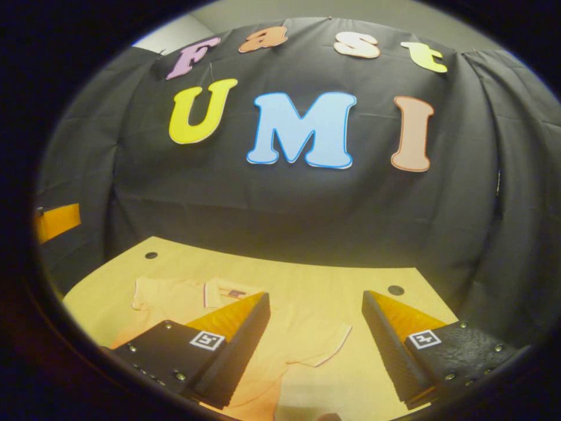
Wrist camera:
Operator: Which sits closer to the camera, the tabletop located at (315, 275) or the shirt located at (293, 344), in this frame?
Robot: The shirt is nearer the lens.
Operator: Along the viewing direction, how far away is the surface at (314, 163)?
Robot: Close to 57.0 centimetres.
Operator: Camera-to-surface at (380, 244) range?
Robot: I'd estimate 57.1 centimetres.
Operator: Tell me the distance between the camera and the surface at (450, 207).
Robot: I'd estimate 45.2 centimetres.
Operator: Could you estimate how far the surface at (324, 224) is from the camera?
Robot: I'd say 60.2 centimetres.
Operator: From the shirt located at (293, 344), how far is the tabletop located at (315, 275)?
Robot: About 28.9 centimetres.
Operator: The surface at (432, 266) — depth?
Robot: It's 50.2 centimetres away.
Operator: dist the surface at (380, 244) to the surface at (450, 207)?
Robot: Around 31.2 centimetres.
